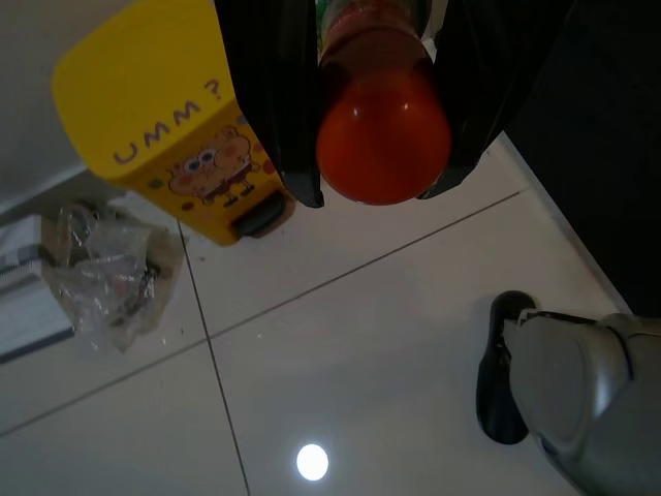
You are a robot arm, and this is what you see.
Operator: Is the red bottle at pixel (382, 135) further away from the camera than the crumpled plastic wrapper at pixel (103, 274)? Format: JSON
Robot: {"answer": false}
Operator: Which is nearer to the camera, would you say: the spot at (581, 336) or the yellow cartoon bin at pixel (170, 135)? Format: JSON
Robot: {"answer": "spot at (581, 336)"}
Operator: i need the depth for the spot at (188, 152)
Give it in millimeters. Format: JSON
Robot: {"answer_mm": 379}
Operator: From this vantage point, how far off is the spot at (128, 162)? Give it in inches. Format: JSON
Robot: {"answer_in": 14.2}
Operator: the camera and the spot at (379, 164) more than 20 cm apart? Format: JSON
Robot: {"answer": false}
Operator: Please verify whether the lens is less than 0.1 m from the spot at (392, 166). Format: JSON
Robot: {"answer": true}
